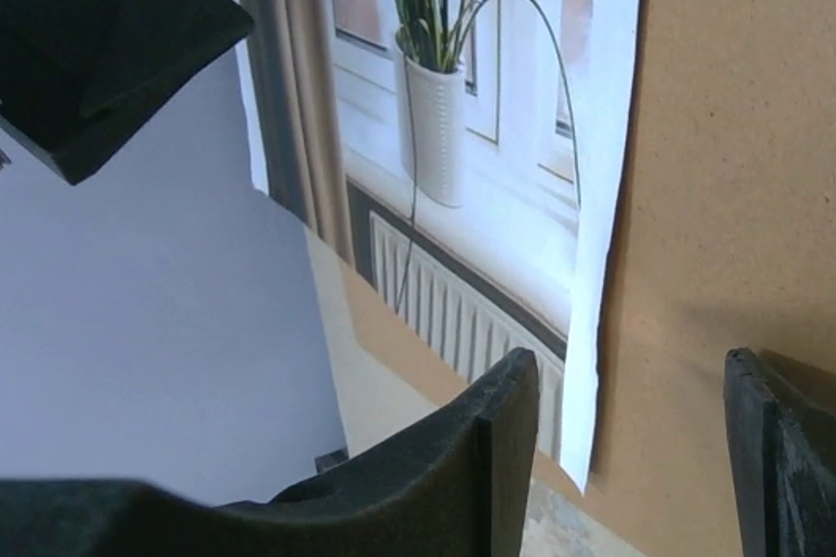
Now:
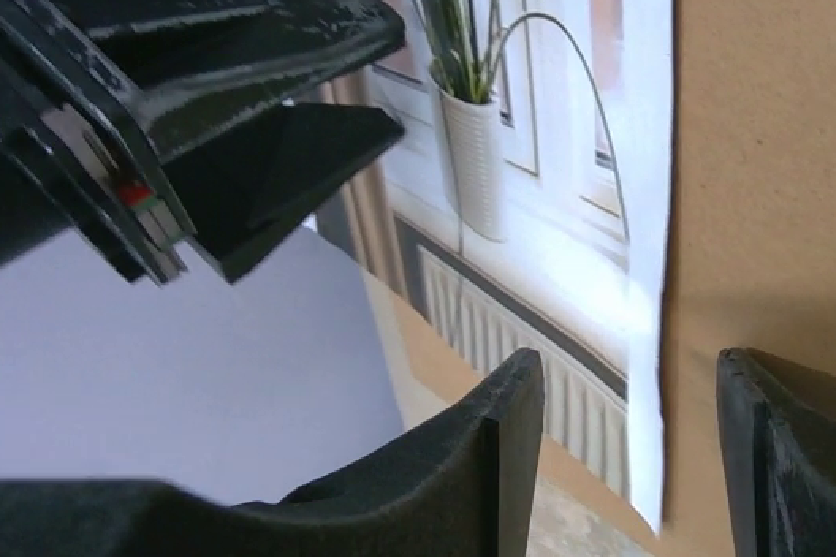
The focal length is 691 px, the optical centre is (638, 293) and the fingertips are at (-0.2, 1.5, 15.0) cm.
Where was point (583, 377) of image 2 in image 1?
[523, 339]
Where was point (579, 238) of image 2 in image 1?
[533, 204]
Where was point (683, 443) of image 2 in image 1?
[617, 400]
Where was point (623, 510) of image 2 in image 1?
[553, 470]
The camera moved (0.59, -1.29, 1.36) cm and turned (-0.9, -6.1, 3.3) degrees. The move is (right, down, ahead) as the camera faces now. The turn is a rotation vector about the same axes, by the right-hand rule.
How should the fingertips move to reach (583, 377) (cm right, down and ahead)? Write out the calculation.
Match in image 1: (523, 339)
Lens distortion: small
Without the rotation = (523, 339) rotated by (0.9, 6.1, -3.3) degrees = (600, 332)
Disparity in y = 332 - 377 = -45 px
Pixels from centre = 332 - 293 = 39 px
Depth = (focal length * move down - pixels from centre * move ahead) / disparity = (691 * (-1.29) - 39 * 1.36) / (-45) = (-891.39 - 53.04) / (-45) = -944.43 / (-45) = 21.0 cm
Right of the camera = (x - centre x) * depth / focal length = (583 - 638) * 21.0 / 691 = -1.7 cm
Down from the camera = (y - centre y) * depth / focal length = (377 - 293) * 21.0 / 691 = 2.6 cm
From the fingertips = (right, down, depth) - fingertips = (-1.7, 2.6, 21.0) - (-0.2, 1.5, 15.0) = (-1.5, 1.1, 6.0) cm
Is that point where the fingertips would close? no
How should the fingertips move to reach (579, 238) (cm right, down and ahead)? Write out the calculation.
Match in image 1: (533, 204)
Lens distortion: small
Without the rotation = (533, 204) rotated by (0.9, 6.1, -3.3) degrees = (602, 198)
Disparity in y = 198 - 238 = -40 px
Pixels from centre = 198 - 293 = -95 px
Depth = (focal length * move down - pixels from centre * move ahead) / disparity = (691 * (-1.29) - (-95) * 1.36) / (-40) = (-891.39 - (-129.2)) / (-40) = -762.19 / (-40) = 19.1 cm
Right of the camera = (x - centre x) * depth / focal length = (579 - 638) * 19.1 / 691 = -1.6 cm
Down from the camera = (y - centre y) * depth / focal length = (238 - 293) * 19.1 / 691 = -1.5 cm
From the fingertips = (right, down, depth) - fingertips = (-1.6, -1.5, 19.1) - (-0.2, 1.5, 15.0) = (-1.4, -3.0, 4.1) cm
Is that point where the fingertips would close? no
